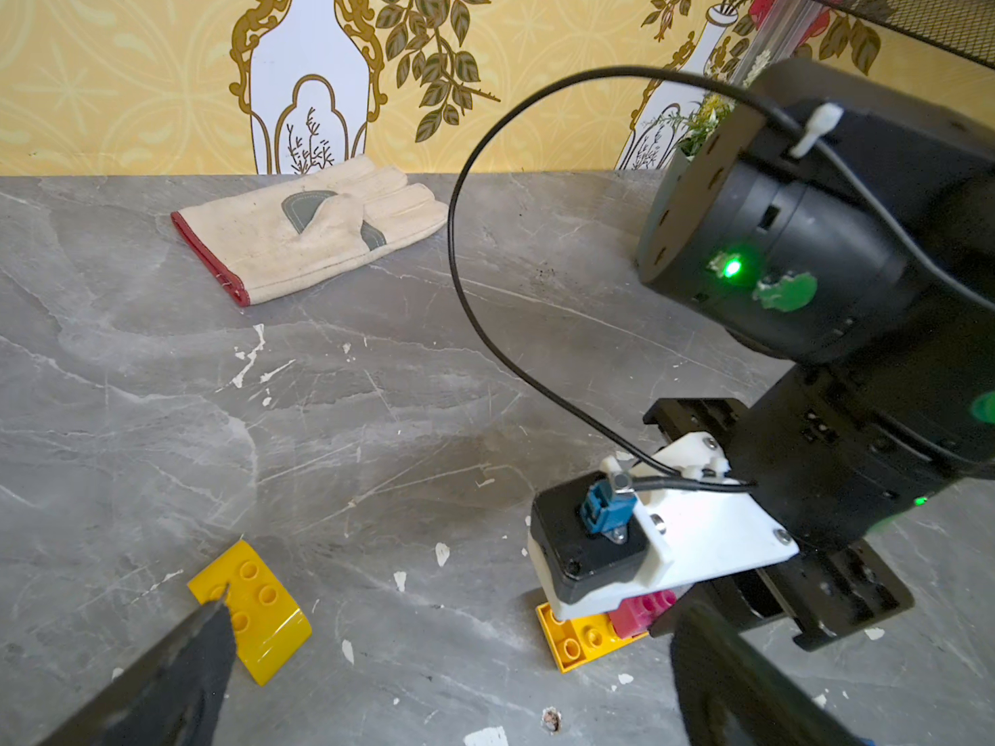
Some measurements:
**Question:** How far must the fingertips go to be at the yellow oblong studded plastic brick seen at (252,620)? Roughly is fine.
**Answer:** 0.17 m

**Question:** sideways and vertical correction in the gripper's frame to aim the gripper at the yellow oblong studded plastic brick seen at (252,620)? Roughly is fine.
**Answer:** left: 0.09 m, then down: 0.11 m

